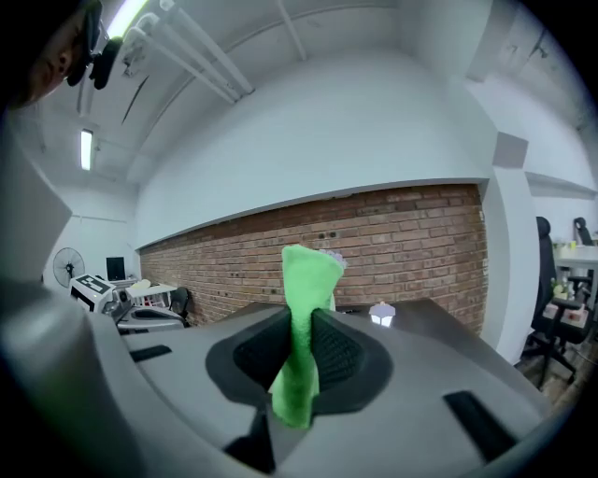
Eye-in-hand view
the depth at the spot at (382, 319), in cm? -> 33.9 centimeters.
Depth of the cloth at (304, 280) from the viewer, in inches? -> 4.2 inches.
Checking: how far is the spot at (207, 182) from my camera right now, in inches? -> 42.9 inches.
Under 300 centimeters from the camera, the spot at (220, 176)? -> Yep.
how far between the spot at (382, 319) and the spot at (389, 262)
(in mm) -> 489 millimeters.
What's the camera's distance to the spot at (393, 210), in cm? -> 73.5 centimeters.
